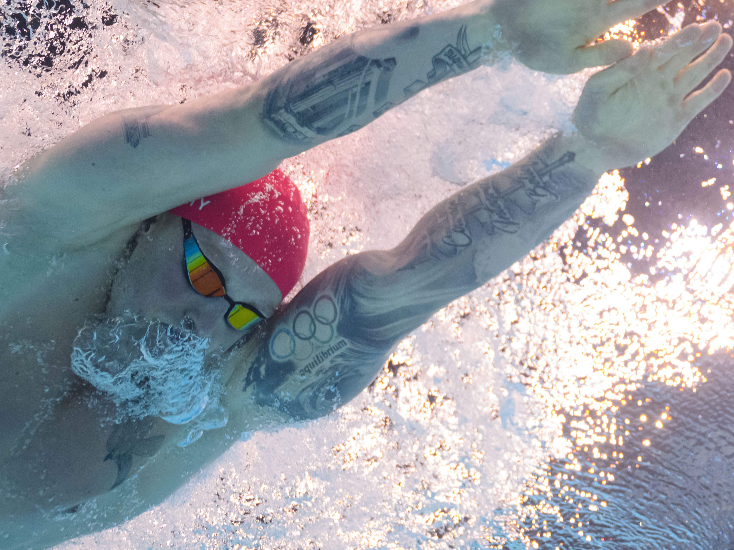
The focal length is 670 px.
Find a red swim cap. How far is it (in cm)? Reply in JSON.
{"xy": [259, 224], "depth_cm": 71.9}
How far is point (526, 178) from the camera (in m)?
0.706
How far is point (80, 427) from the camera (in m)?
0.740
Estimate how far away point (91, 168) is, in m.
0.616
